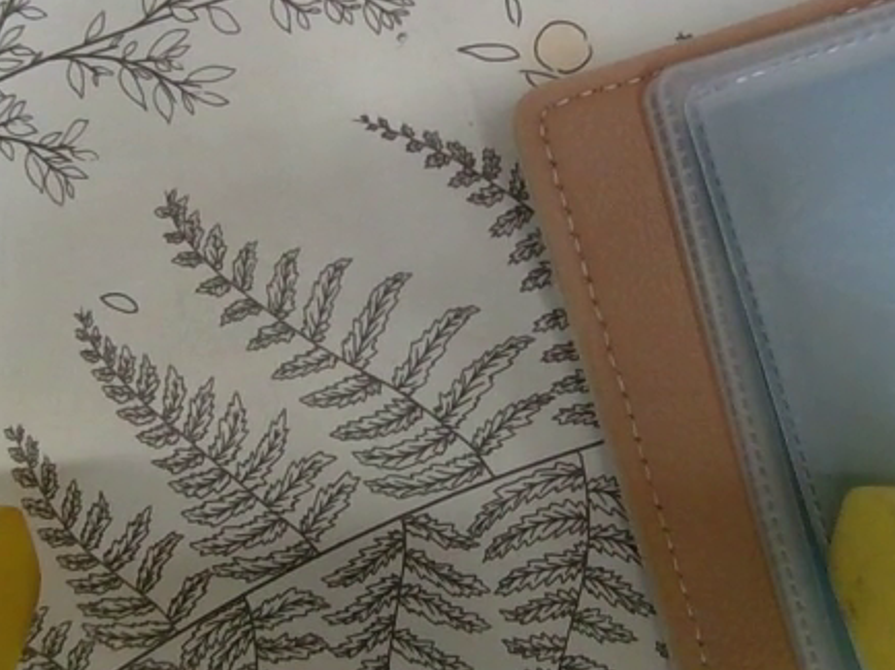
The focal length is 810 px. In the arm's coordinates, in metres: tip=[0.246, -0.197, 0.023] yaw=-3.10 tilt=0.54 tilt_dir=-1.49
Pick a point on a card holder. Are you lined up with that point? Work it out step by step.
Card holder: pixel (607, 370)
Where the gripper would land: (434, 516)
Offset right in the image: about 0.023 m
Offset up in the image: about 0.018 m
Image right, in the arm's axes = (cos(yaw), sin(yaw)) = (cos(-3.10), sin(-3.10)) = (-0.999, -0.042)
Image up, in the arm's axes = (-sin(yaw), cos(yaw)) = (0.042, -0.999)
Move = offset right * image right + offset up * image up = 0.023 * (-0.999, -0.042) + 0.018 * (0.042, -0.999) = (-0.022, -0.019) m
Goal = tip + move = (0.246, -0.197) + (-0.022, -0.019) = (0.224, -0.216) m
Length of the move = sqrt((-0.022)^2 + (-0.019)^2) = 0.029 m
Lined up (within 0.02 m)? 0.029 >= 0.02, so no
